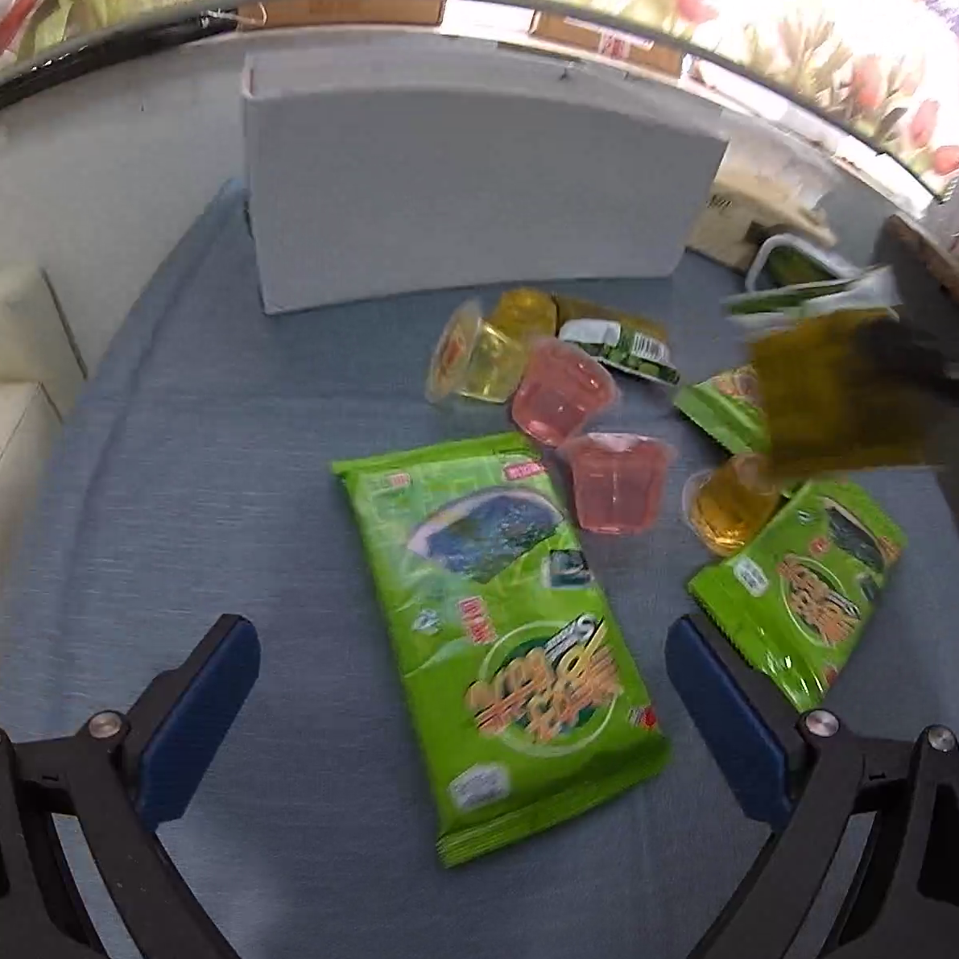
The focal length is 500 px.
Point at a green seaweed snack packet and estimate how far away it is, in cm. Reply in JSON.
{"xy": [535, 722], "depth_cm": 13.1}
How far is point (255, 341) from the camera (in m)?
0.23
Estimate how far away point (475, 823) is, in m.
0.12
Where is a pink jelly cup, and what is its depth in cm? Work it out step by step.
Pixel: (565, 385)
Opposite edges: (531, 436), (586, 353)
Apparent span = sqrt((586 - 531)^2 + (436 - 353)^2) = 100 px
True span: about 4.2 cm
Depth = focal length * true span / apparent span = 500 * 4.2 / 100 = 21.0 cm
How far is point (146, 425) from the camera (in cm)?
18.9
